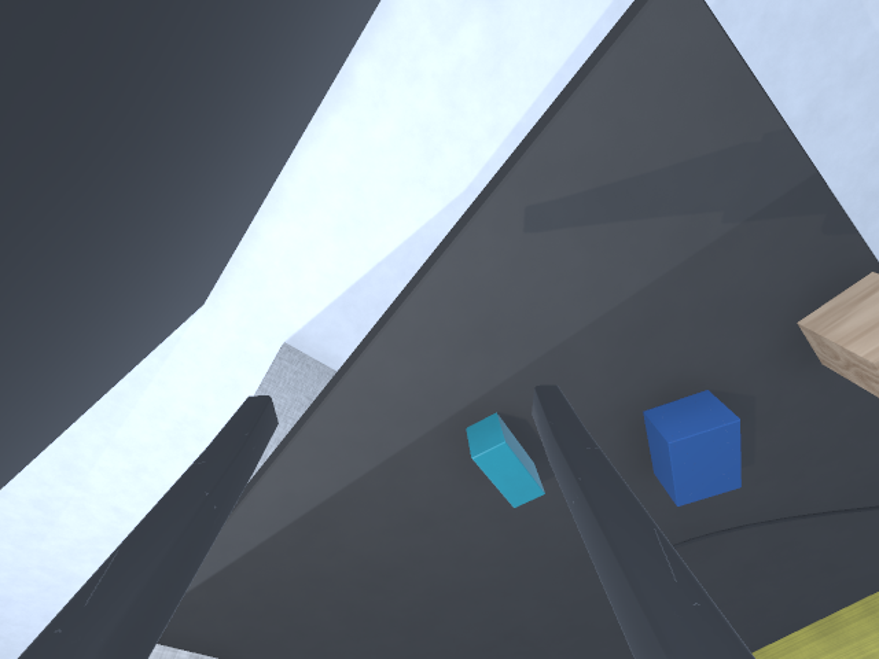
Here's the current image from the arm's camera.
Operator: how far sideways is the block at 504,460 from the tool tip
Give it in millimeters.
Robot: 67 right
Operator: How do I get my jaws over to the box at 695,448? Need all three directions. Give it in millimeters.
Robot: 224 right / 161 down / 142 forward
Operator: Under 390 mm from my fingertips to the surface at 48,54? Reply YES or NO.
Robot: YES
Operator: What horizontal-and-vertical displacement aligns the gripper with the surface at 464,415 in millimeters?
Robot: 37 right / 149 down
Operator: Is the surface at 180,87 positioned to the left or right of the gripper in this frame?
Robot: left
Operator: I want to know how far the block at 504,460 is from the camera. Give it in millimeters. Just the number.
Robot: 317
